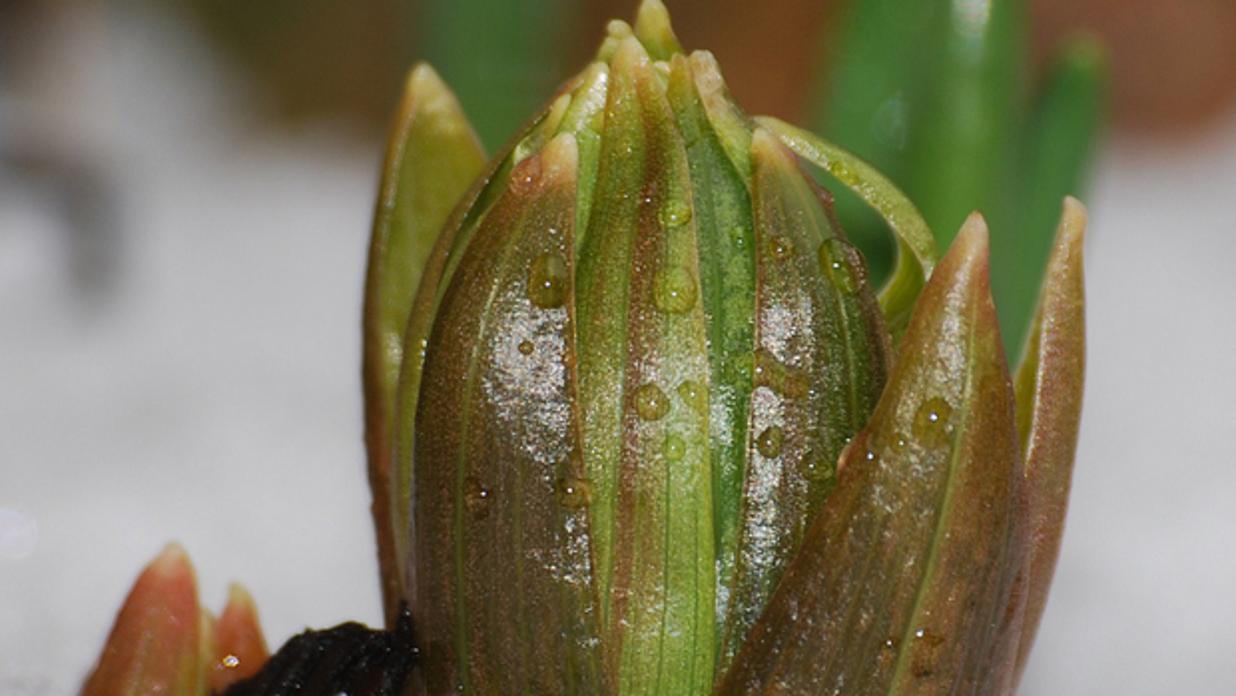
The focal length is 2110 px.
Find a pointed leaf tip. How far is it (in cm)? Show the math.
Location: (401, 264)
Opposite edges: (389, 611), (433, 68)
Size in the image = √((433 − 389)² + (611 − 68)²) = 545 px
Actual size ≈ 3.5 cm
Distance from the camera = focal length × actual size / size in the image = 2110 × 3.5 / 545 = 13.6 cm
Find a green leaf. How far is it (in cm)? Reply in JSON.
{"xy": [860, 675], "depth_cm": 11.9}
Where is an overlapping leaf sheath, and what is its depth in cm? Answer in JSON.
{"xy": [700, 519], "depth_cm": 12.1}
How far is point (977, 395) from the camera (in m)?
0.115
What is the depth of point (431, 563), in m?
0.125
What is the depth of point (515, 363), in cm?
11.9
